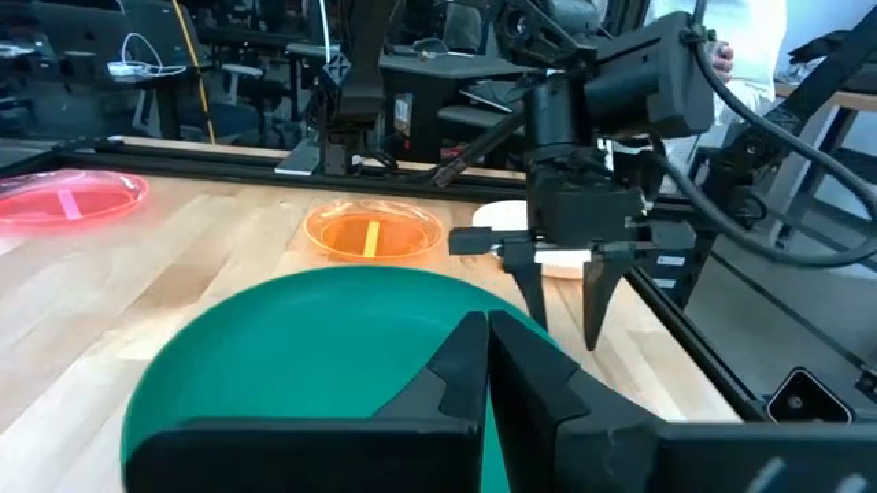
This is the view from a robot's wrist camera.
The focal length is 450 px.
Tell me whether the green plate at x=339, y=329 is left or right of the end effector. Tell me briefly.
Left, I think.
From the wrist camera's point of view, how high or low is the green plate at x=339, y=329 relative to the gripper's aim in centimeters? Tell me briefly.
Roughly 11.4 cm down.
fingertips to the small orange plate at x=366, y=230, forward component along the approach axis only in centimeters? Tell me briefly.
The small orange plate at x=366, y=230 is 40.3 cm ahead.
Would a 10 cm advance of the TCP along its approach vector fall short of the green plate at x=339, y=329?
yep
how far left or right do the fingers have to go to be in line with the small orange plate at x=366, y=230
(in centimeters) Tell me briefly.
Estimate: 10.1 cm left.
